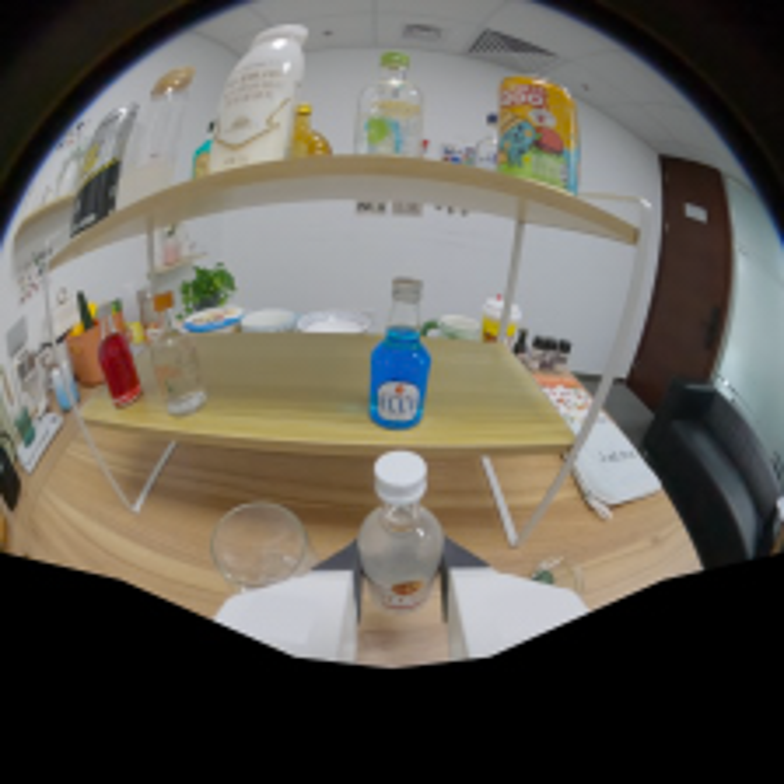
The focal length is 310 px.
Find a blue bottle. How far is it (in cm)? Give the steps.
Location: (400, 376)
Edge pixels: (372, 351), (428, 355)
Size in the image = √((428 - 372)² + (355 - 351)²) = 56 px
Actual size ≈ 3.5 cm
Distance = focal length · actual size / size in the image = 310 · 3.5 / 56 = 19.4 cm
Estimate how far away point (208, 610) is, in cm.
19.5
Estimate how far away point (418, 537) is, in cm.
10.8
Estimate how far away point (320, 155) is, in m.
0.105
